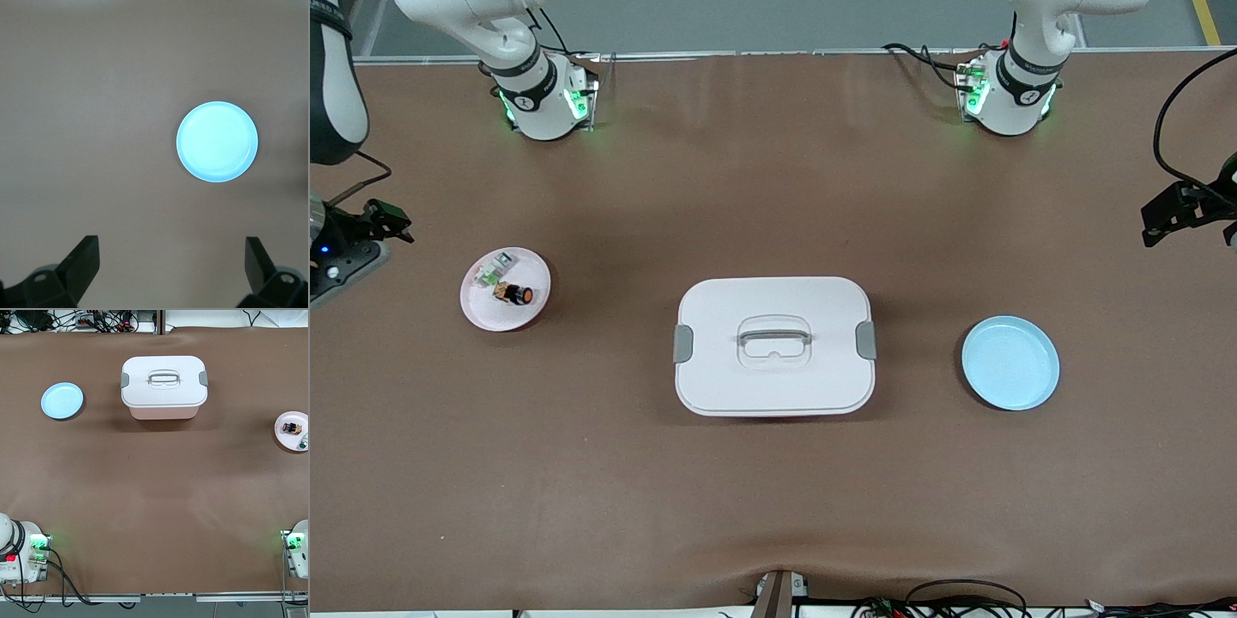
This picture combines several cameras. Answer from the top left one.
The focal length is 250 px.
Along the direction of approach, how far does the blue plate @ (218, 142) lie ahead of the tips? In the gripper's forward direction, the gap from the tips to the blue plate @ (218, 142) measures 16.7 inches.
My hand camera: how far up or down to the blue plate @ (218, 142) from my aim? In the eye-in-hand camera, the up/down gap between the gripper's aim and the blue plate @ (218, 142) is 2.3 inches up.
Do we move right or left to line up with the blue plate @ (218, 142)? The blue plate @ (218, 142) lies to the gripper's right.
